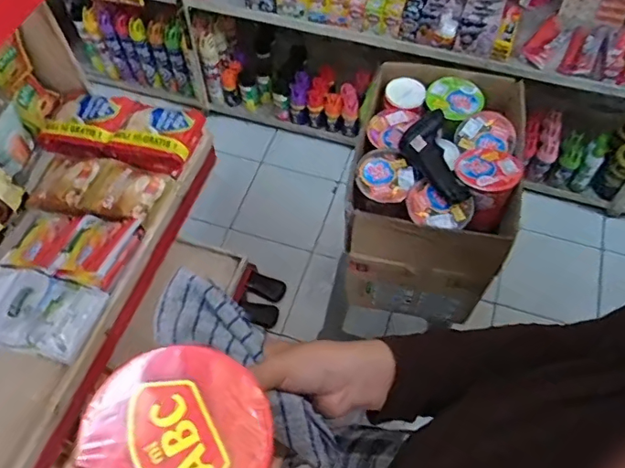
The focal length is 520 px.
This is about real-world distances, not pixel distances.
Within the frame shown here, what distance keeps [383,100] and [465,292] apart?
393 mm

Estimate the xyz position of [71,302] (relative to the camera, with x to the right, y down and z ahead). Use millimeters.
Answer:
(-283, 80, 609)

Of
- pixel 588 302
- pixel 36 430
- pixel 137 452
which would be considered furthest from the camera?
pixel 588 302

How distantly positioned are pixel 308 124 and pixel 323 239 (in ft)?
1.513

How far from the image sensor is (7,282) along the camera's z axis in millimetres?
625

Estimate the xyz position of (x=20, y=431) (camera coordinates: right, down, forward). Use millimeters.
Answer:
(-329, 223, 585)

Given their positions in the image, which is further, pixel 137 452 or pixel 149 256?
pixel 149 256

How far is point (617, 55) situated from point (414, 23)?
53.7cm

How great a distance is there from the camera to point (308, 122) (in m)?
1.913

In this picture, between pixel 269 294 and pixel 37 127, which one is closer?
pixel 37 127

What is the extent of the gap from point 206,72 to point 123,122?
3.941 ft

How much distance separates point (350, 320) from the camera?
53.20 inches

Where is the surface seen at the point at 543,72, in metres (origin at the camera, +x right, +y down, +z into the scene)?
(0.636, -0.445, 1.428)

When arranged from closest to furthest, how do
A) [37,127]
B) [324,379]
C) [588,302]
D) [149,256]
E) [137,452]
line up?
[137,452]
[324,379]
[149,256]
[37,127]
[588,302]

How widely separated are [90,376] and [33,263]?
6.11 inches

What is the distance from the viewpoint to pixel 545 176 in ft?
5.775

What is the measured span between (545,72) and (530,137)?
1.112 ft

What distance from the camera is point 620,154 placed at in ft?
5.429

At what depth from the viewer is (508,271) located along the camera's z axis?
5.469ft

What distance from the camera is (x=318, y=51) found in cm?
208.9

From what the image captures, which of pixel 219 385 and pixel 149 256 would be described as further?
pixel 149 256

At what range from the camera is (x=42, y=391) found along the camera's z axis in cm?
60.2

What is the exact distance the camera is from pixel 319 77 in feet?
6.216
